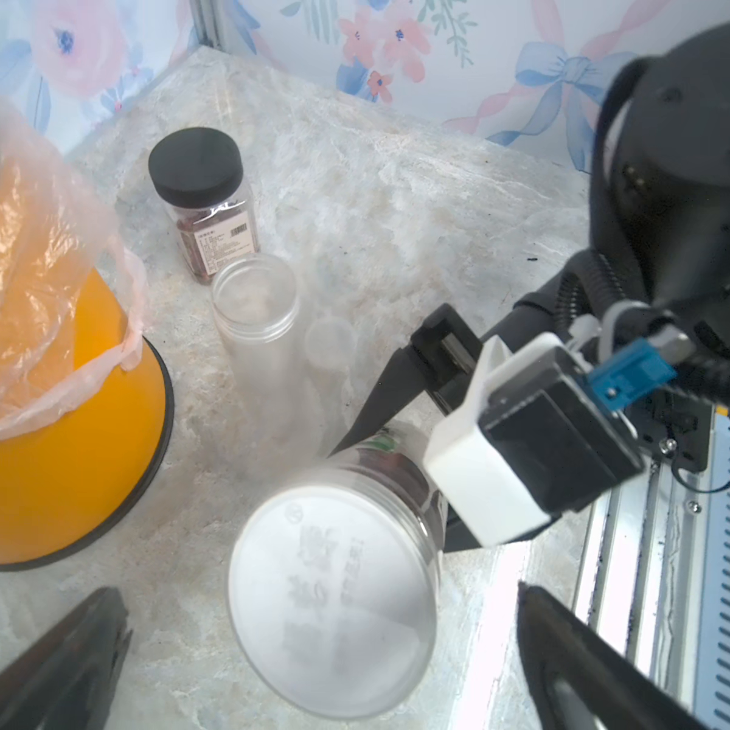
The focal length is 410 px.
How far does the small translucent cap at (x=331, y=344) sit to either side of the jaws, in cm?
Answer:
right: 0.9
how much further does the gripper need to advance to be level with the small translucent cap at (x=331, y=344)
(Unit: cm)
Answer:
33.1
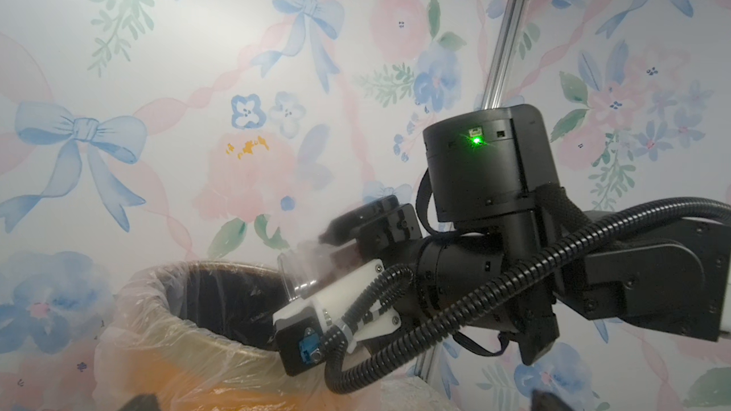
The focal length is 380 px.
How far does the liner at (x=222, y=407) sit to either side of the jaws, in cm?
Answer:
left: 8.5
how much further does the gripper need to advance to be level with the liner at (x=222, y=407)
(Unit: cm)
Answer:
11.1
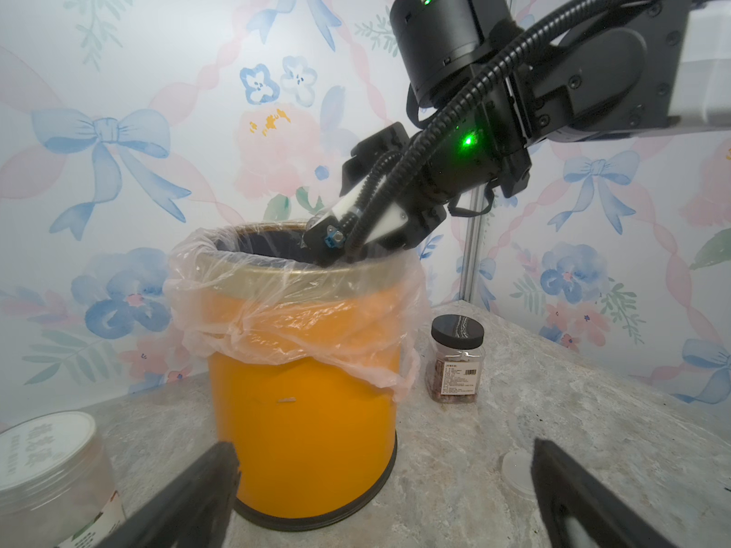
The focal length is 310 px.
How far does the black lid at (x=458, y=331) sit to either side of the jaws, in cm?
Answer:
right: 11.6
how much further does the gripper need to advance to be level with the black lid at (x=458, y=331)
(Unit: cm)
Answer:
34.1
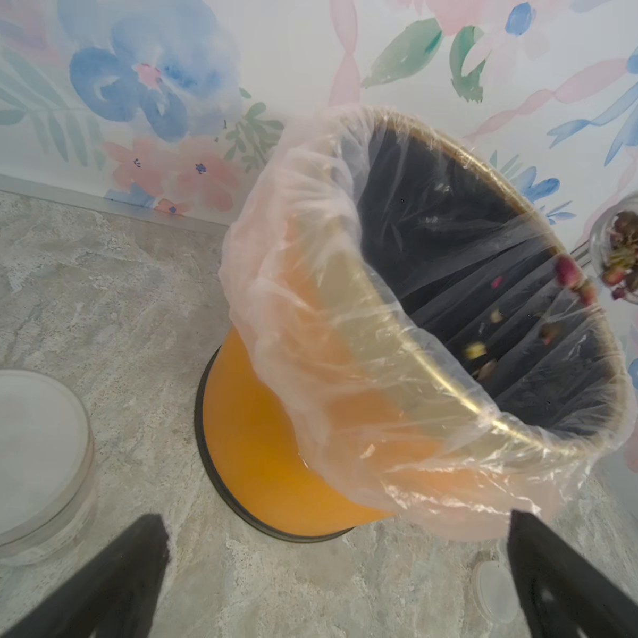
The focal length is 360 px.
How far does the small translucent lid at (x=493, y=587) sit to either side of the jaws, in cm?
Answer:
right: 17.6
how much further does the gripper need to advance to be level with the small translucent lid at (x=493, y=587)
(Unit: cm)
Answer:
17.3
